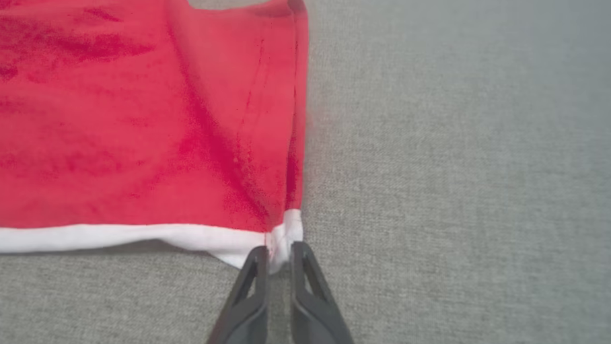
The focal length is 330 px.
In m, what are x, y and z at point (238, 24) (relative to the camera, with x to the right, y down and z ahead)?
(-0.034, -0.073, 0.175)

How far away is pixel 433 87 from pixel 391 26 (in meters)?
0.054

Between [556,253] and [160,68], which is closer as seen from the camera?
[556,253]

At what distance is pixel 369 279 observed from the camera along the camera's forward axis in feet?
0.320

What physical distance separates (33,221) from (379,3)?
205mm

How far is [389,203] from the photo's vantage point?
0.114m

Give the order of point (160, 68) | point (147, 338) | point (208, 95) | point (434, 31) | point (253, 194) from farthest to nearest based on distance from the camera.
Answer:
point (434, 31) → point (160, 68) → point (208, 95) → point (253, 194) → point (147, 338)

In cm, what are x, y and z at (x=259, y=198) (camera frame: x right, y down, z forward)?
(-1.6, 0.9, 11.3)

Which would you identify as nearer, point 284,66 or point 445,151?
point 445,151

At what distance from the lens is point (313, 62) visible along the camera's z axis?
0.168 metres

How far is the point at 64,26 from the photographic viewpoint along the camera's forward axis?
0.546ft

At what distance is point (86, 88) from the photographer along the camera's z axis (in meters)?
0.152

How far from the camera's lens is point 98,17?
17.8 centimetres

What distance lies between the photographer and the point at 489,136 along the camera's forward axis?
133 millimetres

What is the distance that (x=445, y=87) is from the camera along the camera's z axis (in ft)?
0.503

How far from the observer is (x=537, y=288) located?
0.096 metres

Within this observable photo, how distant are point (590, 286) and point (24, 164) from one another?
7.89 inches

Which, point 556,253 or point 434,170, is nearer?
point 556,253

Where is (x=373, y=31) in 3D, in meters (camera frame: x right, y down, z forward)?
(0.034, -0.071, 0.186)

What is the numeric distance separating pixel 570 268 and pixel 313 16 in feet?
0.556

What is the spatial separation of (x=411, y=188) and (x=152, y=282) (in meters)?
0.092

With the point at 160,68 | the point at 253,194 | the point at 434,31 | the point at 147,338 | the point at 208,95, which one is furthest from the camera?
the point at 434,31

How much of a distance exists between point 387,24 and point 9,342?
8.41 inches
